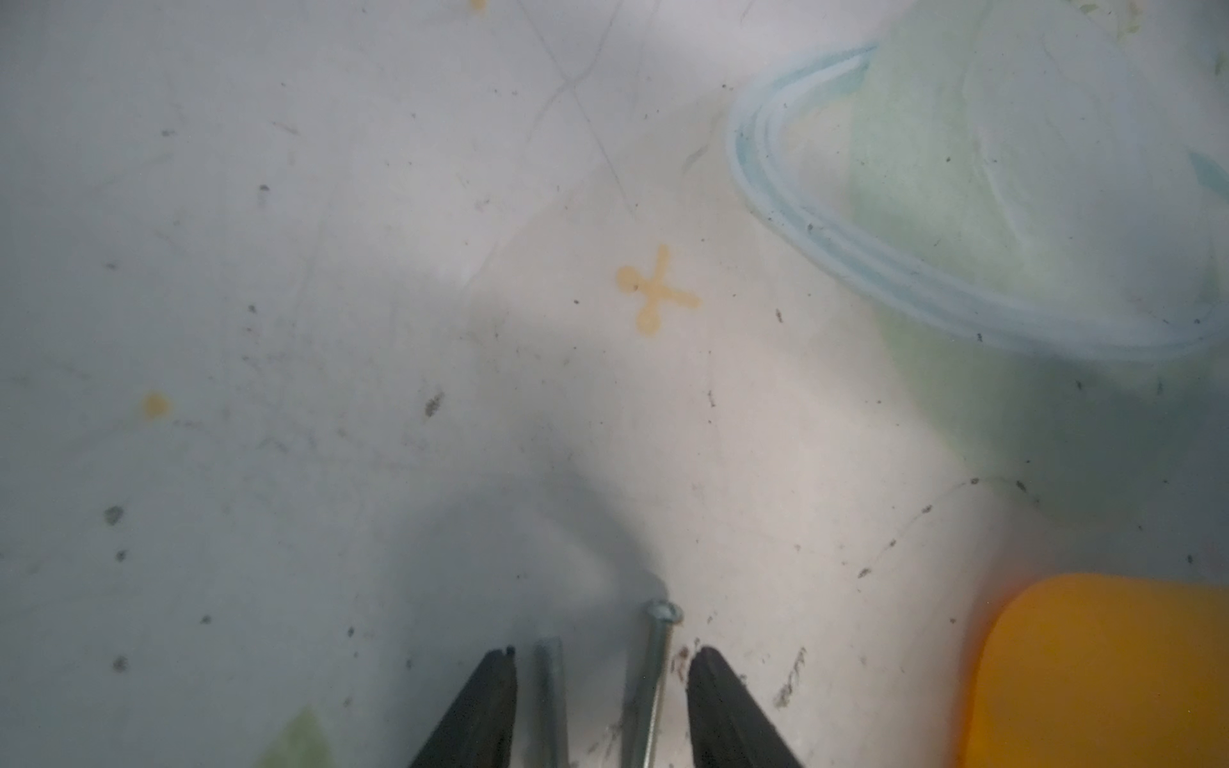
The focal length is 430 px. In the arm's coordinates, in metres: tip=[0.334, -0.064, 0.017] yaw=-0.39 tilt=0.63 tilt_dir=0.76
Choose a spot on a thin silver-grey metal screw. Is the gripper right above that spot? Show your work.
Thin silver-grey metal screw: at (663, 612)
Going straight down, the gripper lands at: (591, 640)
Error right in the picture ≈ 0.018 m
Error up in the picture ≈ 0.005 m
Picture right, in the arm's axes = (cos(yaw), sin(yaw)) = (cos(-0.39), sin(-0.39)) = (0.925, -0.380)
Picture up, in the arm's axes = (-sin(yaw), cos(yaw)) = (0.380, 0.925)
Move = error right × picture right + error up × picture up = 0.018 × (0.925, -0.380) + 0.005 × (0.380, 0.925) = (0.019, -0.002) m
Goal = tip + move = (0.334, -0.064) + (0.019, -0.002) = (0.353, -0.066) m
Length of the move = √(0.019² + (-0.002)²) = 0.019 m
Lined up (within 0.02 m)? 0.019 < 0.02, so yes
